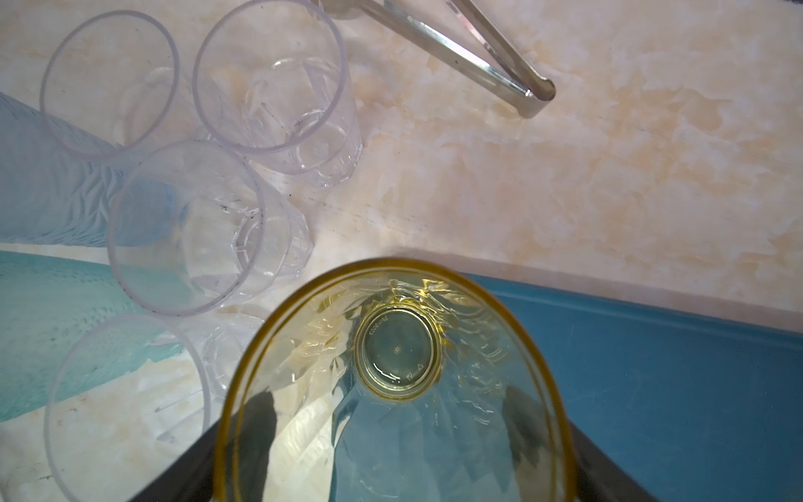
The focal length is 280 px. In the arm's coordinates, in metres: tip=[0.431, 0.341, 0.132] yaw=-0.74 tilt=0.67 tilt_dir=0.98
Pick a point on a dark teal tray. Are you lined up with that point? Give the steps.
Dark teal tray: pixel (681, 389)
Where the gripper would land if it went straight down: (405, 343)
Gap right in the image ≈ 0.177 m
Gap up in the image ≈ -0.024 m
Image right, in the arm's axes = (cos(yaw), sin(yaw)) = (cos(-0.74), sin(-0.74)) = (0.738, -0.674)
Image up, in the arm's axes = (-sin(yaw), cos(yaw)) = (0.674, 0.738)
Move = gap right × image right + gap up × image up = 0.177 × (0.738, -0.674) + (-0.024) × (0.674, 0.738) = (0.114, -0.137) m
Target = tip + move = (0.431, 0.341) + (0.114, -0.137) = (0.545, 0.204) m
Distance to move = √(0.114² + (-0.137)²) = 0.178 m
Lined up (within 0.02 m)? 0.178 ≥ 0.02, so no
